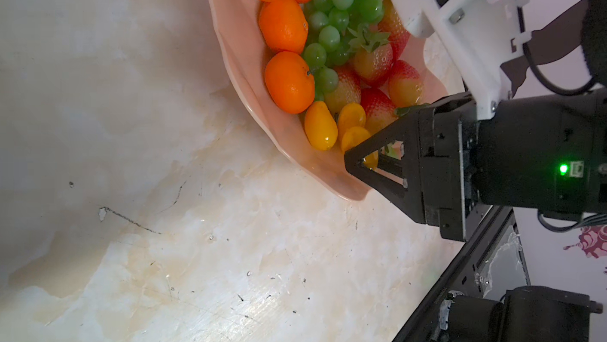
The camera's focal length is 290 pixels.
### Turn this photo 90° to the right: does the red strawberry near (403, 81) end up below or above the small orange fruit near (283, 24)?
below

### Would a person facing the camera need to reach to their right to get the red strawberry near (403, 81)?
no

